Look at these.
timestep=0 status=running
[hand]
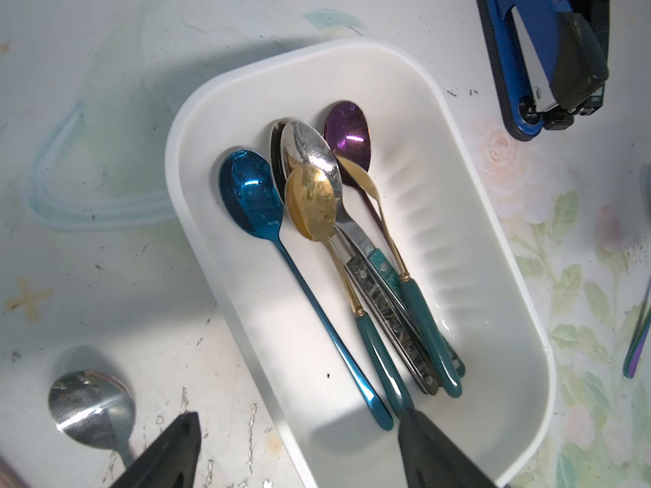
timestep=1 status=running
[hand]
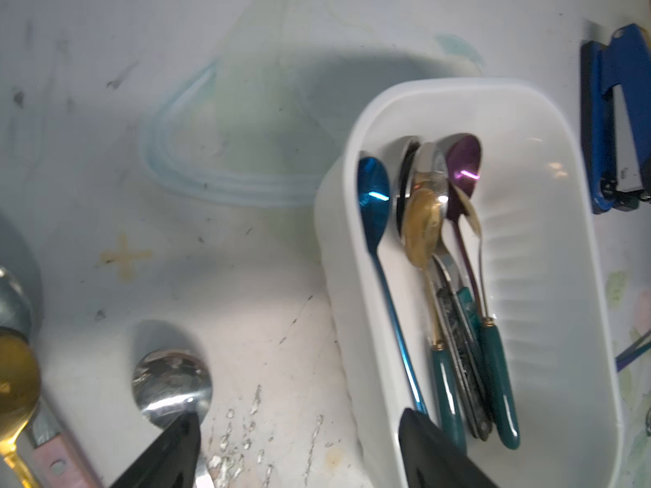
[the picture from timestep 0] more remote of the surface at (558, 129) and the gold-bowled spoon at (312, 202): the surface at (558, 129)
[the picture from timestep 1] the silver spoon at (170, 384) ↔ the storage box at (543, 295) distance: 240 mm
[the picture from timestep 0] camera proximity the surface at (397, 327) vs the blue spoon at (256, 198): the blue spoon at (256, 198)
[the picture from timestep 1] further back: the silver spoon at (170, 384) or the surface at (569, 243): the surface at (569, 243)
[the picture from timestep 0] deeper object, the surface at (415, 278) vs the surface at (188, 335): the surface at (415, 278)
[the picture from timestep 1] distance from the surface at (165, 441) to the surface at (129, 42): 177 mm
